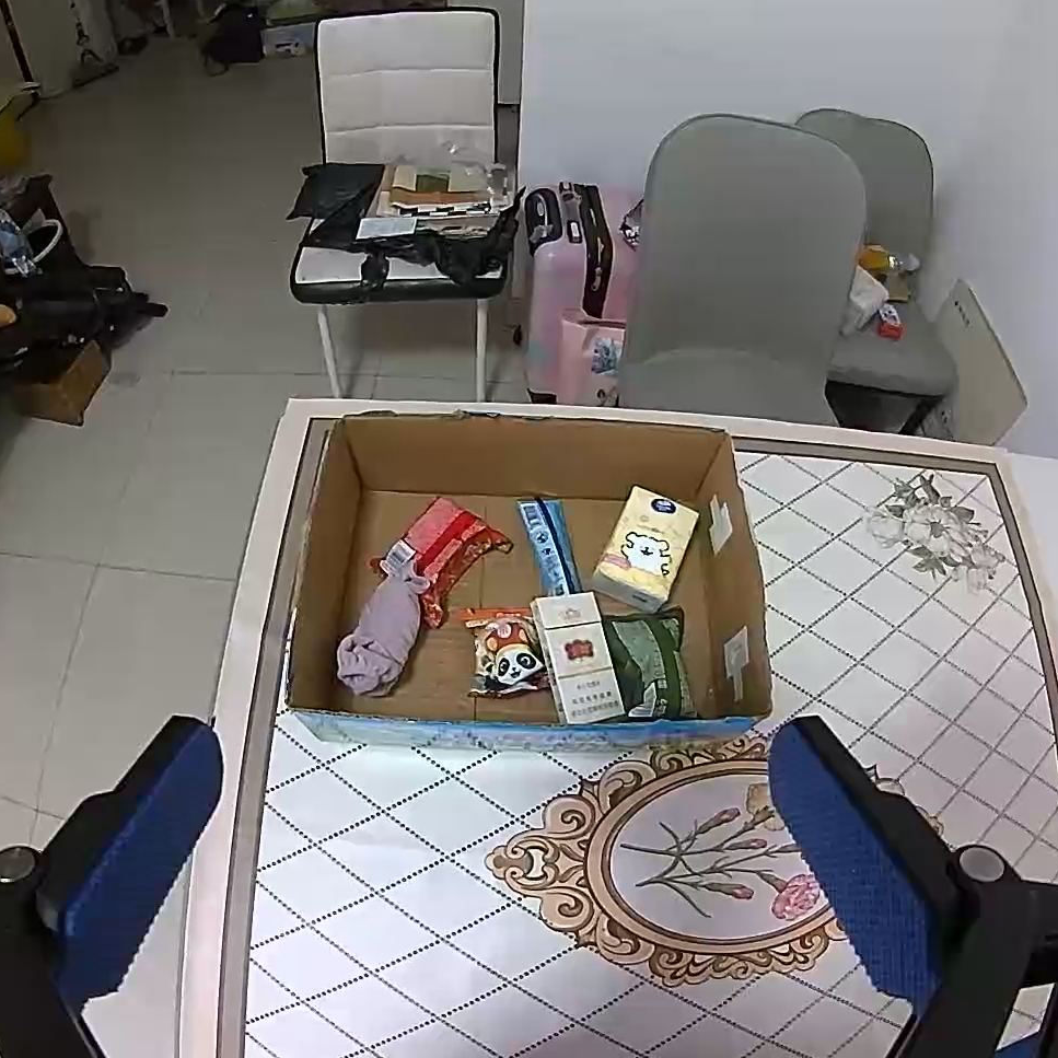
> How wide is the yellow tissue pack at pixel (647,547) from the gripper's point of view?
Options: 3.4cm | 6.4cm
6.4cm
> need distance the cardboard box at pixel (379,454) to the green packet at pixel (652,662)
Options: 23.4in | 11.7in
11.7in
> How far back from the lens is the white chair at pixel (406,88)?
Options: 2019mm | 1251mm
1251mm
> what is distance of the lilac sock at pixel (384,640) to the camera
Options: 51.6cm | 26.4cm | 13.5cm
51.6cm
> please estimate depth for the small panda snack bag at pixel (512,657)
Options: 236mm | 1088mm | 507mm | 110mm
507mm
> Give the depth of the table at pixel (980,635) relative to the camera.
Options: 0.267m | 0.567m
0.567m
